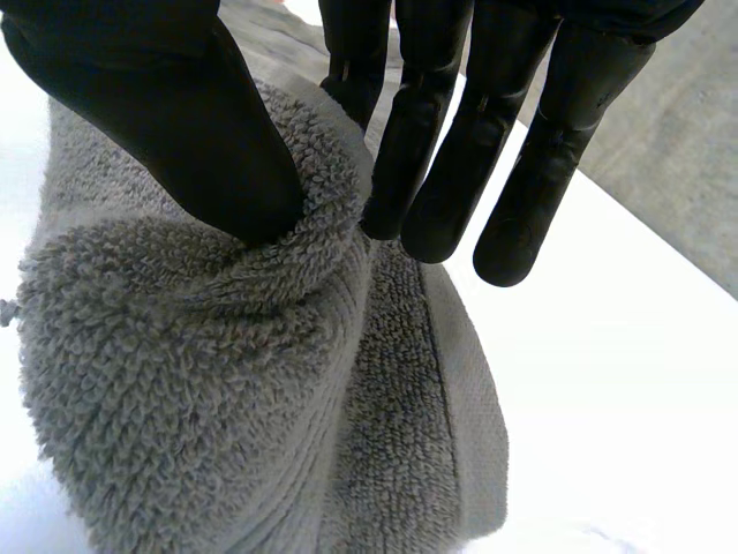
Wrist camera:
Comparing how far the point at column 595, row 193 and the point at column 648, row 274 are from the camera, the farther is the point at column 595, row 193.
By my estimate, the point at column 715, row 157 is 54.2 centimetres from the camera.
Measured from the camera, the point at column 655, row 148 is 58.3 centimetres away.
The distance separating the point at column 648, row 274 and the point at column 720, row 217 is roughly 19.2 centimetres.
In this photo, of the point at column 550, row 494 and the point at column 516, row 335, the more distant one is the point at column 516, row 335.
The distance between the lens and the point at column 720, row 217 is 54.9 centimetres.
